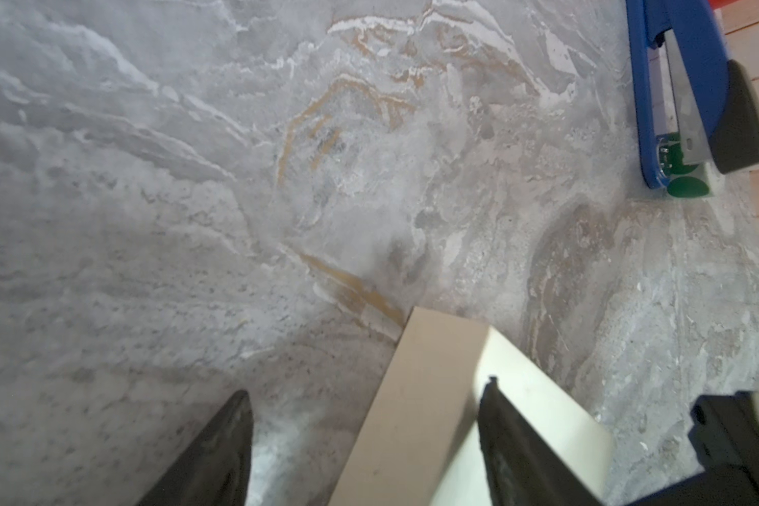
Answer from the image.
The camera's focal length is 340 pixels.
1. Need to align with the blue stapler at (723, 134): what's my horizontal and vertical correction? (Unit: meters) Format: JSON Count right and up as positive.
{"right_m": 0.236, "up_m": 0.026}
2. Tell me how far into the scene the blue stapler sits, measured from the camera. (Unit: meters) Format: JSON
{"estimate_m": 0.226}
